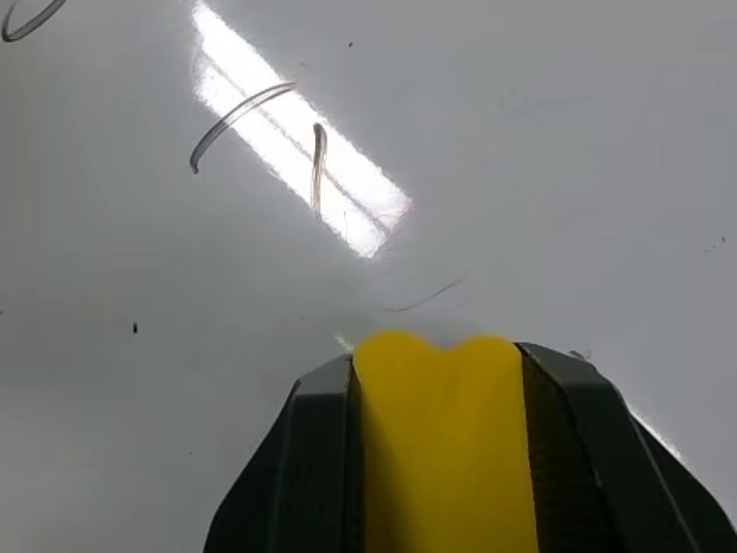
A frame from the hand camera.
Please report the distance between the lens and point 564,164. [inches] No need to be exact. About 5 in.
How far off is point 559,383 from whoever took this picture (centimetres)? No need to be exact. About 8 cm.
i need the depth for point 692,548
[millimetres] About 60 mm.
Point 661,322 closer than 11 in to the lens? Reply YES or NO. YES.
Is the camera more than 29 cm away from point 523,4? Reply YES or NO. NO.
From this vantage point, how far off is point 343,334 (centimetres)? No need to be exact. About 12 cm.
